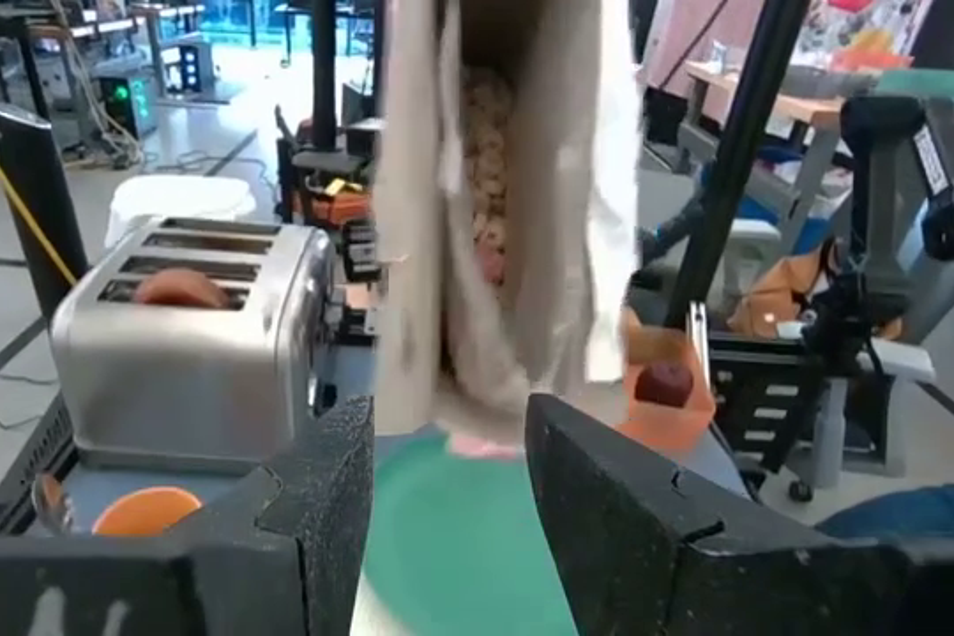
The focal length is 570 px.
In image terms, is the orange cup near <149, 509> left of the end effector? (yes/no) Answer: yes
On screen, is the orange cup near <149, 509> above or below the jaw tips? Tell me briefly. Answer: In the picture, the orange cup near <149, 509> is below the jaw tips.
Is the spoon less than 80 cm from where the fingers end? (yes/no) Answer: yes
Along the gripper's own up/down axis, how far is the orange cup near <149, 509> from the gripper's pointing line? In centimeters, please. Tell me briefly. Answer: About 23.9 cm down.
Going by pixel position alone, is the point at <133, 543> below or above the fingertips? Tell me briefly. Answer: In the shot, the point at <133, 543> is below the fingertips.
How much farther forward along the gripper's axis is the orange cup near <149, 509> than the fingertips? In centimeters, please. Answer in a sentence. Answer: I'd say 27.8 cm.
